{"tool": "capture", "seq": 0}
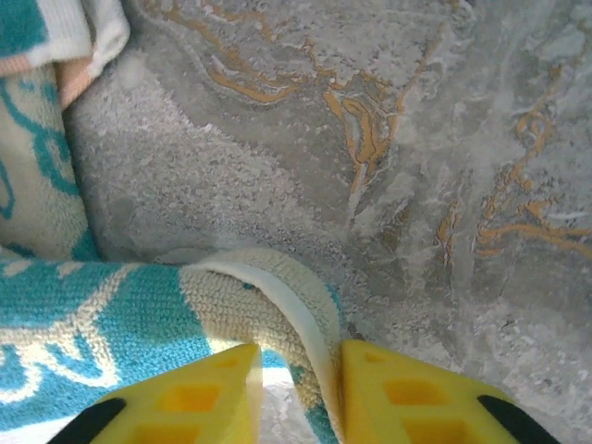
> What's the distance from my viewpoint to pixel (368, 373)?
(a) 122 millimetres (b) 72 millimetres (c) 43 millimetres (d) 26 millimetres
(b)
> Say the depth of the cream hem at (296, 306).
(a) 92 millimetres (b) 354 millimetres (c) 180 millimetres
(a)
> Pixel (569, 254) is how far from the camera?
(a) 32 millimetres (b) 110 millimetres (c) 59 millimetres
(b)
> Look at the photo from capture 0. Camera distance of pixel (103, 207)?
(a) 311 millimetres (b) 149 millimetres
(b)
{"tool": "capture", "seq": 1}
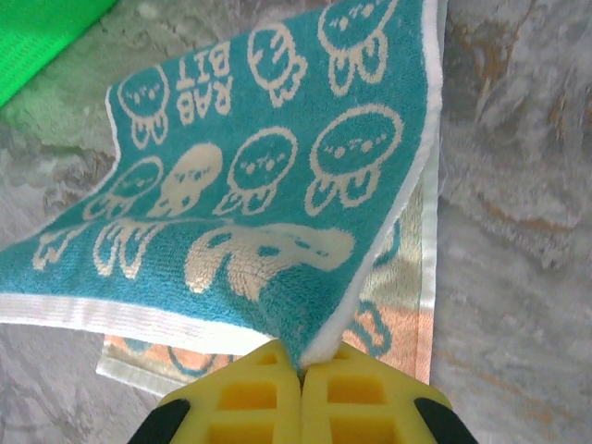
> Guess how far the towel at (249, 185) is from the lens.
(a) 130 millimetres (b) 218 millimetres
(b)
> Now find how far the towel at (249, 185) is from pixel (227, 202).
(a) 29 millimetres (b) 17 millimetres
(b)
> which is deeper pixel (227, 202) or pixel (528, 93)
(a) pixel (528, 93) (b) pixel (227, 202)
(b)
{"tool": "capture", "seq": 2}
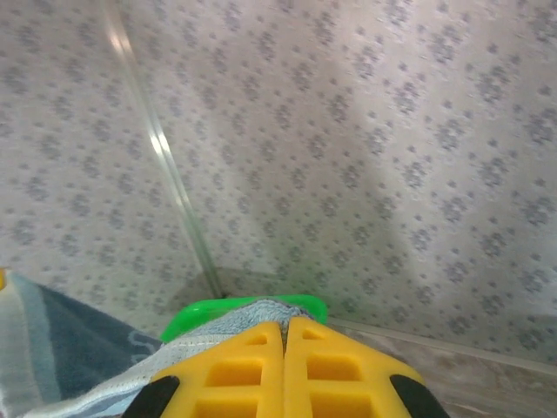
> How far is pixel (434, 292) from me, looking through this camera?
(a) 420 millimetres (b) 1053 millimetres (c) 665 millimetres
(c)
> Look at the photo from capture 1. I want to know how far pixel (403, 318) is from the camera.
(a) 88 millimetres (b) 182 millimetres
(b)
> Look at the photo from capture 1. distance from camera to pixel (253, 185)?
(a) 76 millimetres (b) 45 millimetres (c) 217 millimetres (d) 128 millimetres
(c)
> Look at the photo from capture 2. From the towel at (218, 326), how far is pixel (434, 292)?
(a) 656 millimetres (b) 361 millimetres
(a)
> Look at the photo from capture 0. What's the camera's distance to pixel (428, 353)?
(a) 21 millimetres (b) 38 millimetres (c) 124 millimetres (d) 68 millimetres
(c)
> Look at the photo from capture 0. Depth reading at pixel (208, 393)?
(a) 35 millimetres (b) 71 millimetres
(b)
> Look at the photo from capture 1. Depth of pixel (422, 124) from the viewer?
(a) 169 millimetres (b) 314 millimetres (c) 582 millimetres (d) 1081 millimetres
(a)
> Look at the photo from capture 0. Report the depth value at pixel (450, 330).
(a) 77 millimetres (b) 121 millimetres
(b)
